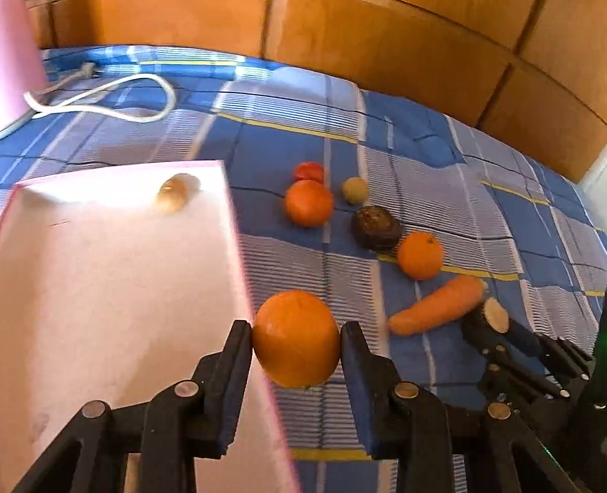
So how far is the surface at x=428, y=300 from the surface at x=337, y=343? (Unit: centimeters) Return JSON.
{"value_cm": 13.4}
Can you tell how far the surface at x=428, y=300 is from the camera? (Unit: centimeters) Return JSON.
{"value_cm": 21.7}
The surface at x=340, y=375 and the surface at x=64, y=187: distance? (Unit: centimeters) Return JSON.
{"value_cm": 25.6}
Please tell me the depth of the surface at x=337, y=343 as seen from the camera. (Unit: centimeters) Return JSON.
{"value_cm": 10.9}
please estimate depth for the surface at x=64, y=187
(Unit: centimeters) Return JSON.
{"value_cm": 20.1}
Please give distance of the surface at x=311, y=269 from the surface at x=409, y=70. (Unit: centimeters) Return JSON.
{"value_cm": 37.8}
